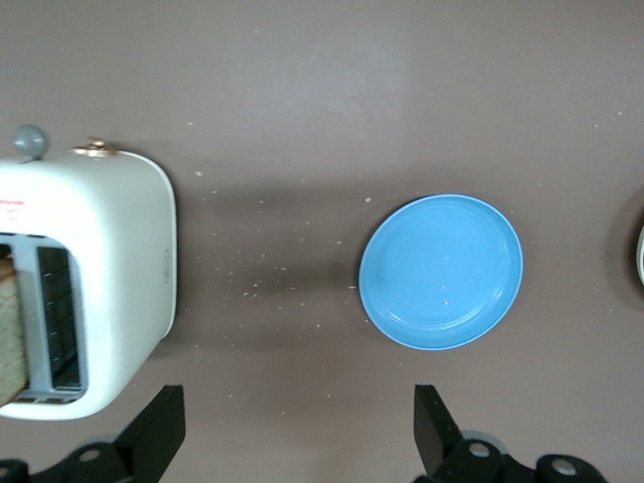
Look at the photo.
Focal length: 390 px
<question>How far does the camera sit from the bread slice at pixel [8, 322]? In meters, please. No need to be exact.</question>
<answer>0.30 m</answer>
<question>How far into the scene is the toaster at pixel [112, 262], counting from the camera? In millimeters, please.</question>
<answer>309 mm</answer>
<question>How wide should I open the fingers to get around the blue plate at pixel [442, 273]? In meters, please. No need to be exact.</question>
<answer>0.20 m</answer>
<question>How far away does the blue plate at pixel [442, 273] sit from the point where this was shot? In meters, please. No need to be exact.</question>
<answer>0.48 m</answer>
